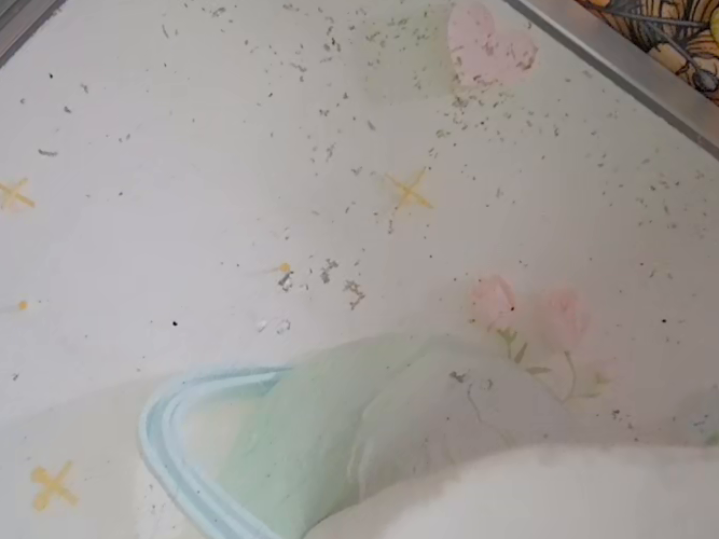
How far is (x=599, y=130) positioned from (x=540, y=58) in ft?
0.165

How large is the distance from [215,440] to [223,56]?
0.621 ft

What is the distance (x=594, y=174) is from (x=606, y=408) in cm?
11.7

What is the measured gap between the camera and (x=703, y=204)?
0.384 meters

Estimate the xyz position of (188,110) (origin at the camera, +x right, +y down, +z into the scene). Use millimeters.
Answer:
(-88, -74, 385)

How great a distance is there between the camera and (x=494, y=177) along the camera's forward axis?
38.3 cm

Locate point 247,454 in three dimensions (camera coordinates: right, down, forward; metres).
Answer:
(-0.052, 0.081, 0.330)

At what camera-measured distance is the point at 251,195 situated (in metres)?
0.372

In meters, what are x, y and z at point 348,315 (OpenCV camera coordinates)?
(-0.005, 0.022, 0.354)

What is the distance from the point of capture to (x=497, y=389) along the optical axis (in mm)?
345

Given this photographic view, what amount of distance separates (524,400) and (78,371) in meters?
0.211

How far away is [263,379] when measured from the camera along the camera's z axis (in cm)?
34.1

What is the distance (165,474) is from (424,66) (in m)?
0.238

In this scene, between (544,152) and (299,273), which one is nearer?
(299,273)

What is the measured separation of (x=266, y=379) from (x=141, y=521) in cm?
8.1

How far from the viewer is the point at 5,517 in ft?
1.036

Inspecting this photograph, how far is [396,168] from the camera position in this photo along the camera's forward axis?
15.00 inches

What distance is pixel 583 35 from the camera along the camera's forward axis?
42.0cm

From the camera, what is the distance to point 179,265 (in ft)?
1.173
